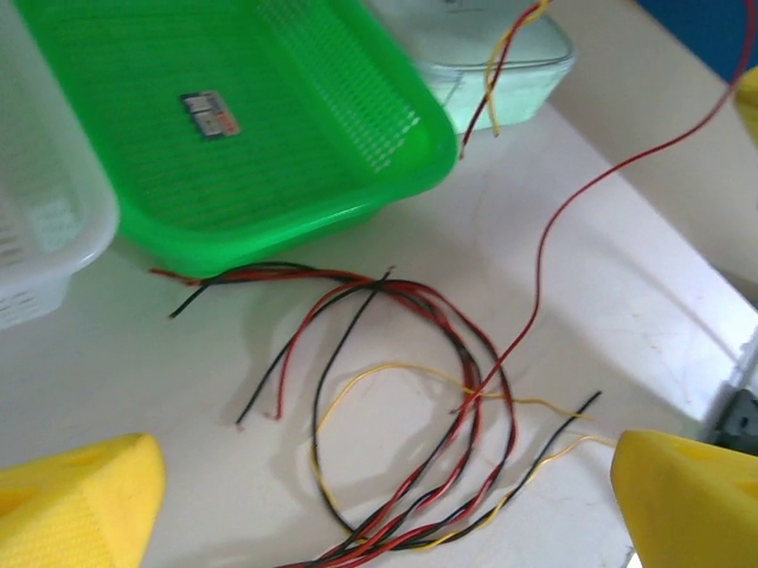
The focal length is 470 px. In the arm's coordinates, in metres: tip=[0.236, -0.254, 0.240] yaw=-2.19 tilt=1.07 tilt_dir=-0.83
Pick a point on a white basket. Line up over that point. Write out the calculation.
White basket: at (59, 212)
Where the gripper would land: (253, 542)
Gap right in the picture ≈ -0.145 m
Gap up in the picture ≈ 0.168 m
Picture right, in the arm's axes = (cos(yaw), sin(yaw)) = (cos(-2.19), sin(-2.19)) = (-0.580, -0.814)
Picture up, in the arm's axes = (-sin(yaw), cos(yaw)) = (0.814, -0.580)
Move = gap right · picture right + gap up · picture up = -0.145 · (-0.580, -0.814) + 0.168 · (0.814, -0.580) = (0.221, 0.021) m
New position = tip + move = (0.236, -0.254) + (0.221, 0.021) = (0.457, -0.233) m
Length of the move = √(0.221² + 0.021²) = 0.222 m
Lined up before moving (within 0.02 m)? 0.222 ≥ 0.02, so no
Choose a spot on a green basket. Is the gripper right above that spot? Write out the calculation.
Green basket: at (344, 135)
Where the gripper would land: (253, 542)
Gap right in the picture ≈ 0.035 m
Gap up in the picture ≈ 0.342 m
Picture right, in the arm's axes = (cos(yaw), sin(yaw)) = (cos(-2.19), sin(-2.19)) = (-0.580, -0.814)
Picture up, in the arm's axes = (-sin(yaw), cos(yaw)) = (0.814, -0.580)
Move = gap right · picture right + gap up · picture up = 0.035 · (-0.580, -0.814) + 0.342 · (0.814, -0.580) = (0.258, -0.227) m
New position = tip + move = (0.236, -0.254) + (0.258, -0.227) = (0.494, -0.481) m
Length of the move = √(0.258² + (-0.227)²) = 0.344 m
Lined up (within 0.02 m)? 0.344 ≥ 0.02, so no
